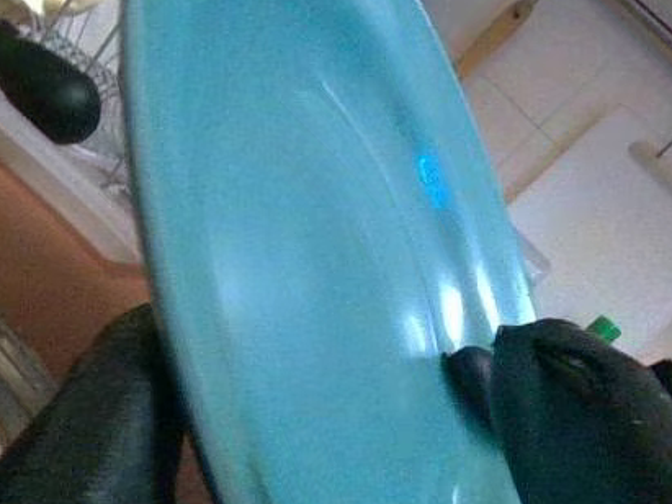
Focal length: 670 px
Which has the lower depth value, point x=306, y=77 or point x=90, y=439? Point x=90, y=439 is the nearer one.
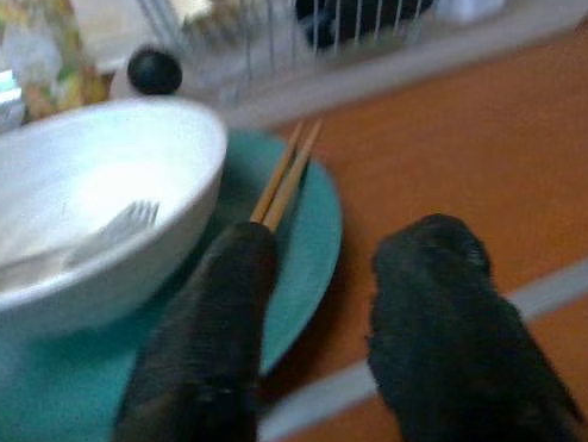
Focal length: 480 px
Which has the lower depth value, the chopsticks at x=282, y=166 or point x=183, y=328? Point x=183, y=328 is the nearer one.
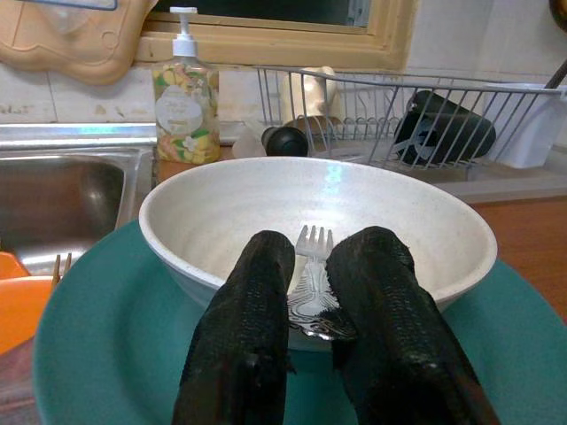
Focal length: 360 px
Which has the lower depth value, point x=391, y=250 or point x=58, y=153? Point x=391, y=250 is the nearer one.
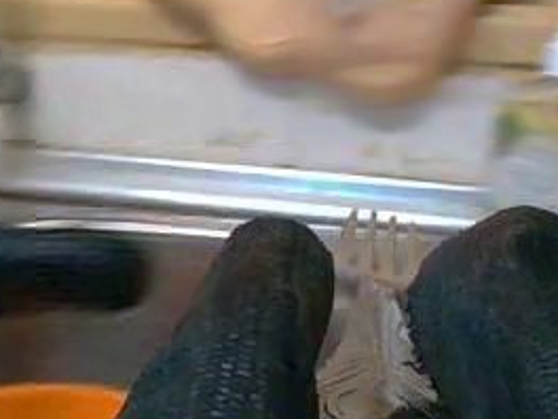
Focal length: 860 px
Which has the lower depth value, point x=423, y=345 or point x=436, y=64? Point x=423, y=345 is the nearer one.
